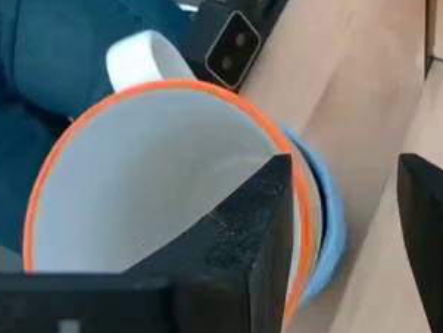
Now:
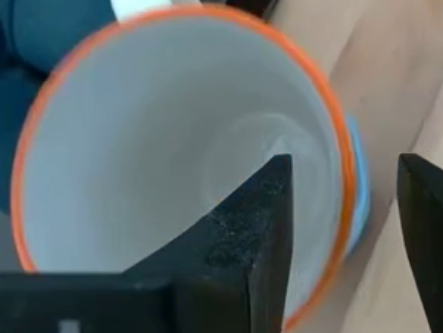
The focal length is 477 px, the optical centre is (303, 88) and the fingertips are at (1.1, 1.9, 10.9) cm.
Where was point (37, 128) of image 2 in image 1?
[50, 173]
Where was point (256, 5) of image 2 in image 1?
[242, 52]
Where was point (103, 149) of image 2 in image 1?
[103, 197]
